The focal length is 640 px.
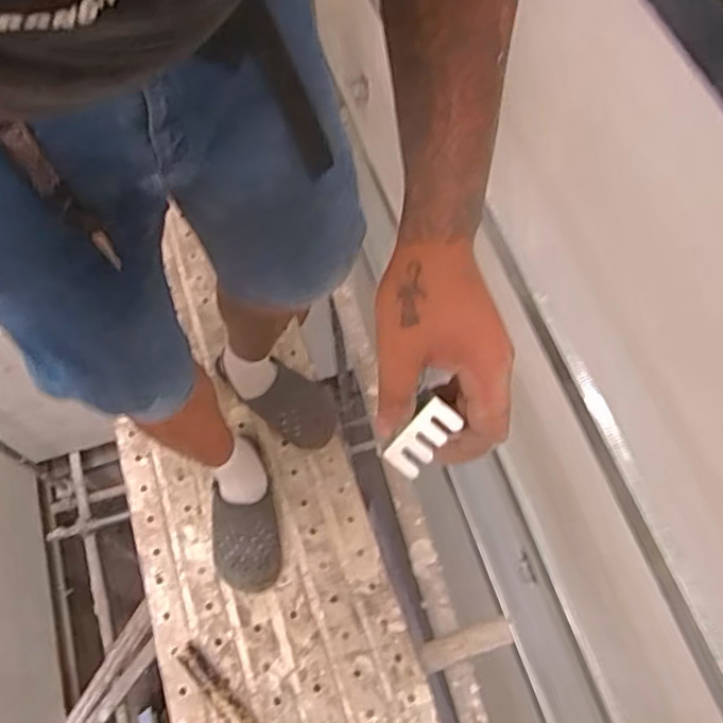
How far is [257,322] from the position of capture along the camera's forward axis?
3.179 ft

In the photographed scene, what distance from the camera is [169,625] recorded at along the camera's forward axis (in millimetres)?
1045

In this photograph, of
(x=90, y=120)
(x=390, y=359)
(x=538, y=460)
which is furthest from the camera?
(x=538, y=460)

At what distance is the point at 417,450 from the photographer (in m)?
0.407

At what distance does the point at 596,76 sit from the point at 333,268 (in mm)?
353

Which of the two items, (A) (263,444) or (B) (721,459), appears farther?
(A) (263,444)

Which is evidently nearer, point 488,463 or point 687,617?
point 687,617

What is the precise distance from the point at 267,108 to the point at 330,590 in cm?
78.0

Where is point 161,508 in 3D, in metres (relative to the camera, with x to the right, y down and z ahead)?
(-0.358, 0.265, 1.144)

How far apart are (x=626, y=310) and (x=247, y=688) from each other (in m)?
0.799

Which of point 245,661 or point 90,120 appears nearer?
point 90,120

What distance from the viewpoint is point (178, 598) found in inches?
42.11

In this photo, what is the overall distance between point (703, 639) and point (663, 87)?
0.531 meters

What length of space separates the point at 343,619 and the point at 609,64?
871 millimetres

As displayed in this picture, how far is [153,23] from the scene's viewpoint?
32.1 cm

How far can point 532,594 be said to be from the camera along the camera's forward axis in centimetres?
144.5

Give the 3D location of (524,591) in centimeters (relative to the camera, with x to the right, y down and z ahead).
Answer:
(37.6, 53.1, 144.2)

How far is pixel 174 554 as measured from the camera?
1106 millimetres

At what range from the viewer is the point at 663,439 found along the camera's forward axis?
754 mm

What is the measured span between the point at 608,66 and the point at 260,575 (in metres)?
0.861

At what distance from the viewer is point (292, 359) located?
125.7cm

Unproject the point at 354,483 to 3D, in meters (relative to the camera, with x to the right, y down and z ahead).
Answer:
(-0.013, 0.223, 1.151)

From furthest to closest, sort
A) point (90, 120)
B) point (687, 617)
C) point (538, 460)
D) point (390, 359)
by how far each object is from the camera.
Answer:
1. point (538, 460)
2. point (687, 617)
3. point (90, 120)
4. point (390, 359)
